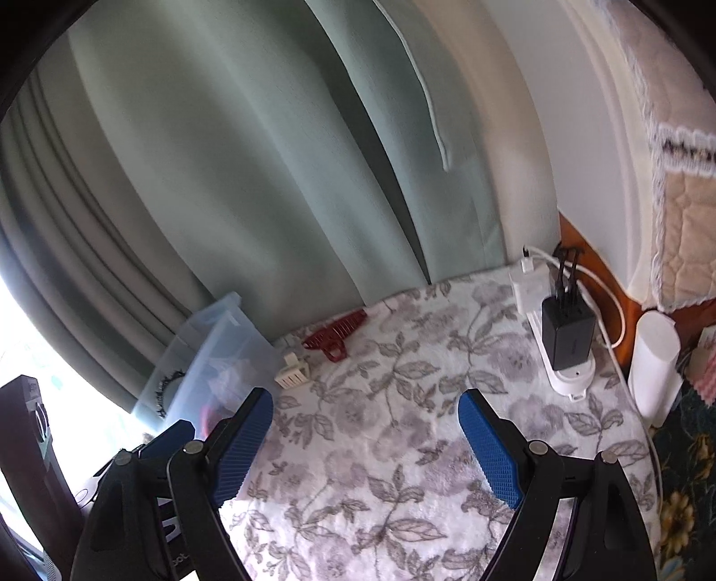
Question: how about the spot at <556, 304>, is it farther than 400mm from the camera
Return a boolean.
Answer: false

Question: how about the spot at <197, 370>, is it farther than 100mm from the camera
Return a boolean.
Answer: true

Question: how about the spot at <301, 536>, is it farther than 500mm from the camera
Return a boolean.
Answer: false

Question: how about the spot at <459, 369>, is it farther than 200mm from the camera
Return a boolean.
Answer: true

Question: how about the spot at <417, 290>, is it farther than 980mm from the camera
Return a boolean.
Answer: false

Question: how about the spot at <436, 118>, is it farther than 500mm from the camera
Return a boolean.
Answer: false

